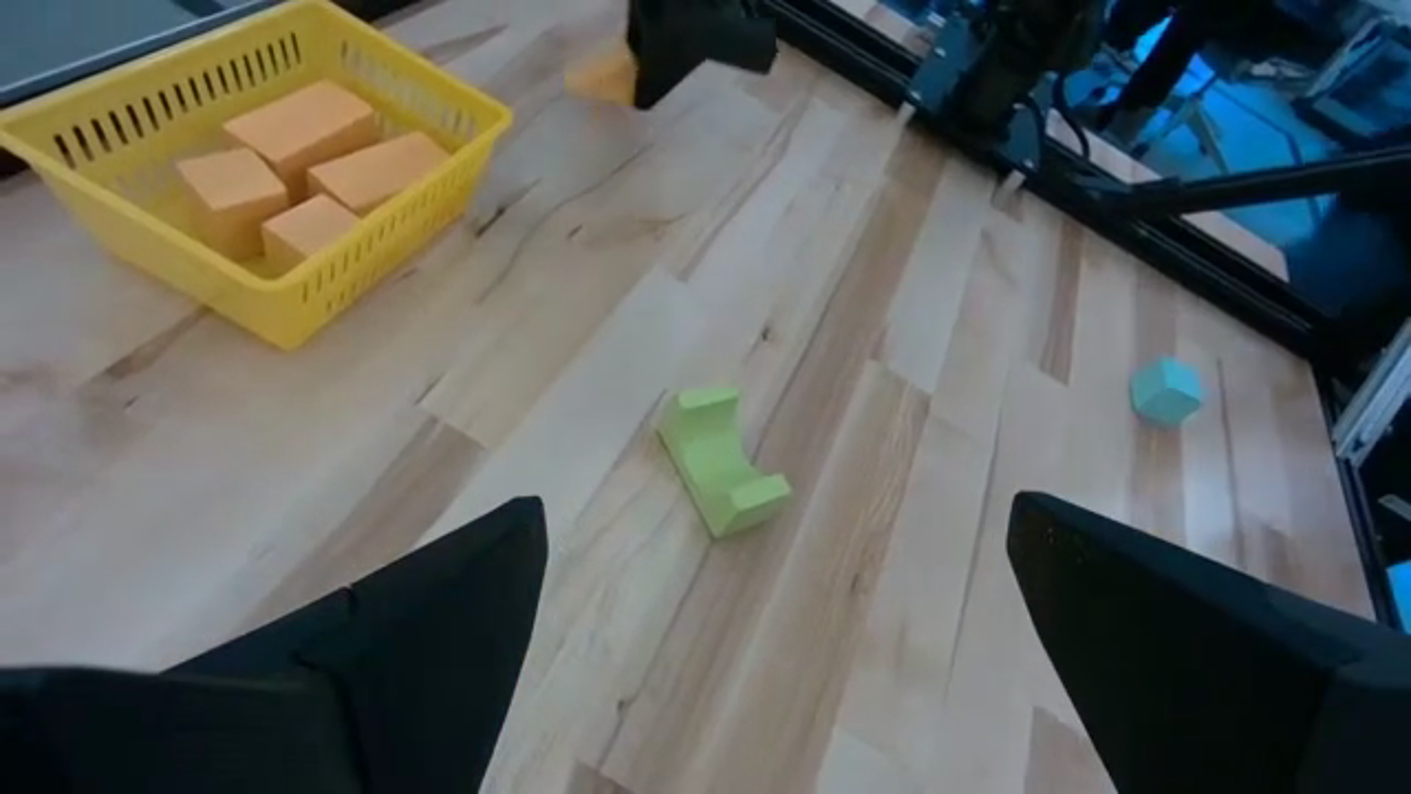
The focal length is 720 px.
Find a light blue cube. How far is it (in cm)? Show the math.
Location: (1169, 398)
Edge pixels: (1141, 416), (1189, 367)
Span in the image = √((1189 - 1141)² + (416 - 367)²) = 69 px
Physical span ≈ 4.4 cm
Depth = focal length × physical span / span in the image = 720 × 4.4 / 69 = 45.9 cm
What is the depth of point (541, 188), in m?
0.400
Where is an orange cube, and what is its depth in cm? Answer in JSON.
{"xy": [364, 177], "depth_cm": 31.7}
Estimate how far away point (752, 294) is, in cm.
41.1
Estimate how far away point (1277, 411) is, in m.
0.548
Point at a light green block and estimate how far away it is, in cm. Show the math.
Location: (737, 497)
Edge pixels: (687, 391), (757, 524)
Span in the image = √((757 - 687)² + (524 - 391)²) = 150 px
Physical span ≈ 6.5 cm
Depth = focal length × physical span / span in the image = 720 × 6.5 / 150 = 31.2 cm
